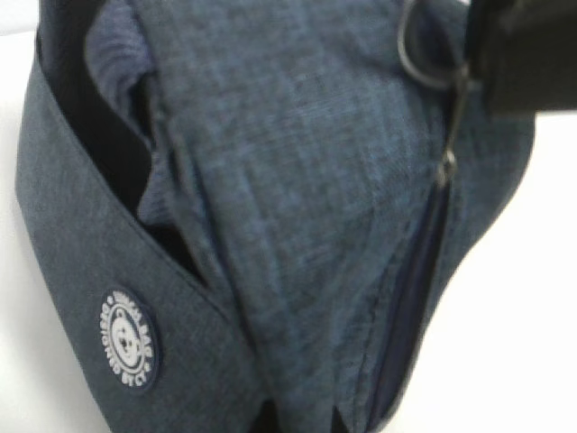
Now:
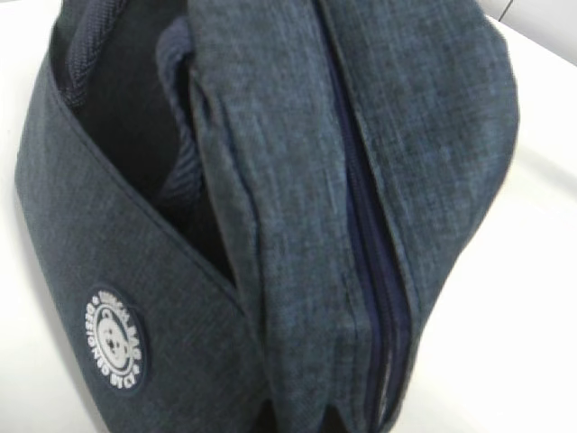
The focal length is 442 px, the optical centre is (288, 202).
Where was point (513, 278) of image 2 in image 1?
[533, 309]
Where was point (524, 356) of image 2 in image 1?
[552, 395]
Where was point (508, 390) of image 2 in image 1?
out of view
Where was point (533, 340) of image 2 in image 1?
[560, 376]
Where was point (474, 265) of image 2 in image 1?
[493, 298]
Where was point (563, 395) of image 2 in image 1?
out of view
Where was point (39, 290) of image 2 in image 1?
[44, 358]
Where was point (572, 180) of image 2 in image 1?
out of view
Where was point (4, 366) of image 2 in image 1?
out of view
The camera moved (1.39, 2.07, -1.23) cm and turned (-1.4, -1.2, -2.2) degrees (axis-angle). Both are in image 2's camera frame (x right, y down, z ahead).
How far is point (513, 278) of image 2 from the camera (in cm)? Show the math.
Match in image 1: (533, 309)
Lens distortion: small
Corrected for the turn = (533, 309) rotated by (1.4, 1.2, 2.2) degrees = (540, 308)
Parallax in y = 308 - 278 = 30 px
Pixels from centre = 308 - 202 = 106 px
Depth = (focal length × move down - pixels from centre × move ahead) / parallax = (442 × 2.07 - 106 × (-1.23)) / 30 = (914.94 - (-130.38)) / 30 = 1045.32 / 30 = 34.8 cm
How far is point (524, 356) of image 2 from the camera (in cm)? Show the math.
Match in image 1: (552, 395)
Lens distortion: small
Corrected for the turn = (552, 395) rotated by (1.4, 1.2, 2.2) degrees = (554, 395)
Parallax in y = 395 - 356 = 39 px
Pixels from centre = 395 - 202 = 193 px
Depth = (focal length × move down - pixels from centre × move ahead) / parallax = (442 × 2.07 - 193 × (-1.23)) / 39 = (914.94 - (-237.39)) / 39 = 1152.33 / 39 = 29.5 cm
